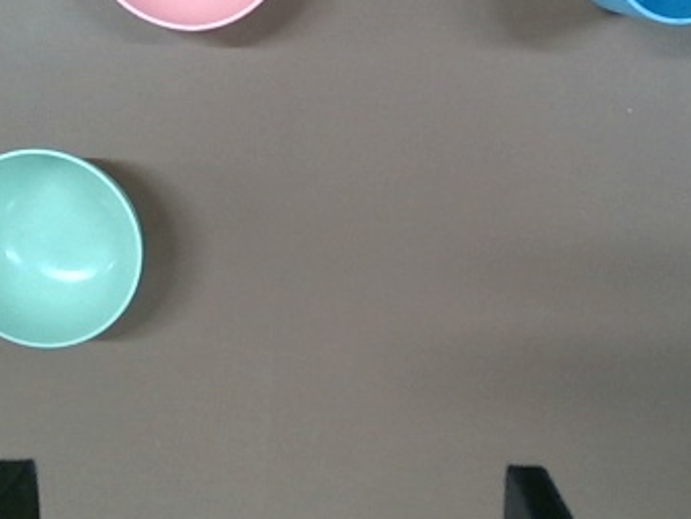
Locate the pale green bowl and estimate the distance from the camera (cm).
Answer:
[44,249], 57.3 cm

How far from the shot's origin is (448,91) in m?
0.55

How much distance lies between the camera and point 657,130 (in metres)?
0.55

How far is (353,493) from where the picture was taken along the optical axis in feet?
2.03

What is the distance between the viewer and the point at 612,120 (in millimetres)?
549

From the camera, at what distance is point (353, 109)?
55.0 cm

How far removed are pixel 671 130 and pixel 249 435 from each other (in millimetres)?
378

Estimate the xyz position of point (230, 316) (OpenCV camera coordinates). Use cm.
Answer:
(-8.4, 4.1, 58.7)

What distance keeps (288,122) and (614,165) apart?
0.758ft

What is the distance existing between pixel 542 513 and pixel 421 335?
0.46 meters

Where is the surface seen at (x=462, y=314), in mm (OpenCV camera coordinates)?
(85, 39, 584)

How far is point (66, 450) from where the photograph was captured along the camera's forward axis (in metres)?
0.61

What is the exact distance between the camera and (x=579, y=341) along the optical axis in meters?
0.59

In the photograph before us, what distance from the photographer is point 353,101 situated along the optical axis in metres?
0.55

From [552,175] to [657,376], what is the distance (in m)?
0.17

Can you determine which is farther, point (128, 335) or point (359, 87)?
point (128, 335)
